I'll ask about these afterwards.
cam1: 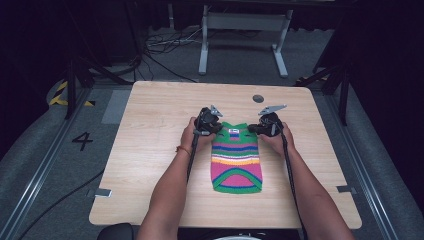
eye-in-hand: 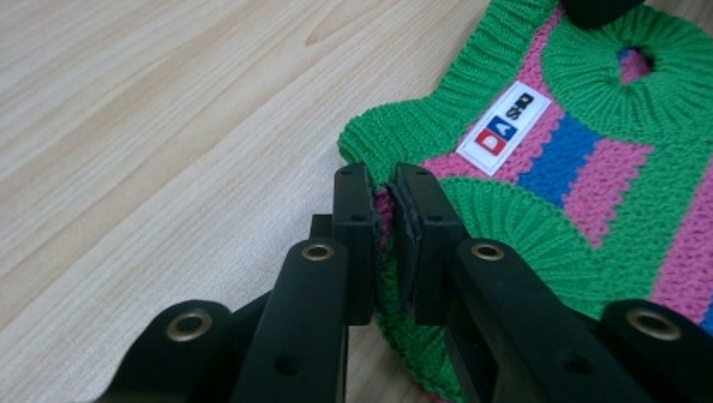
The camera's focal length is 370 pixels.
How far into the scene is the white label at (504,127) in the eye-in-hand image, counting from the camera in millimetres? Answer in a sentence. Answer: It's roughly 115mm from the lens.
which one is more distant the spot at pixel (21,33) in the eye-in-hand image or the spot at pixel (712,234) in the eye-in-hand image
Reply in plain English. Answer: The spot at pixel (21,33) in the eye-in-hand image, by depth.
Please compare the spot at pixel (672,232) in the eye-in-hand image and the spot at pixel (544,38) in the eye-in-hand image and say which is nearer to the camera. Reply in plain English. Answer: The spot at pixel (672,232) in the eye-in-hand image, it seems.
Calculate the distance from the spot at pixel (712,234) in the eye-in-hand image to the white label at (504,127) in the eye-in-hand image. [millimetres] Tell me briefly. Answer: Straight line: 59mm.
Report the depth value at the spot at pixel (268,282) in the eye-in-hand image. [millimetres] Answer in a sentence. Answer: It's 111mm away.
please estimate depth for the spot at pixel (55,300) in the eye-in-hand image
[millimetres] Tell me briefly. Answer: About 109mm.
